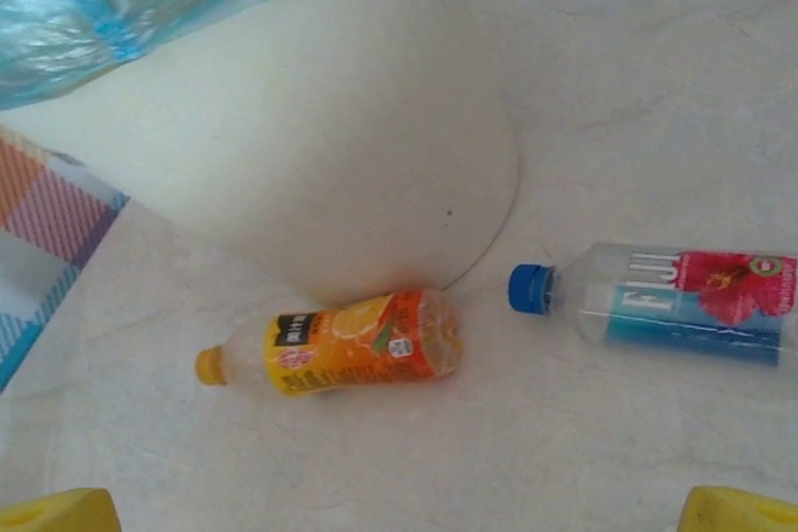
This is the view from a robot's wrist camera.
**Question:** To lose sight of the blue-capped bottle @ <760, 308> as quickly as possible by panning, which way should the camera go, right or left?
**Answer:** Left.

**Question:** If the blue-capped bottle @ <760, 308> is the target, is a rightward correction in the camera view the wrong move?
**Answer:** No.

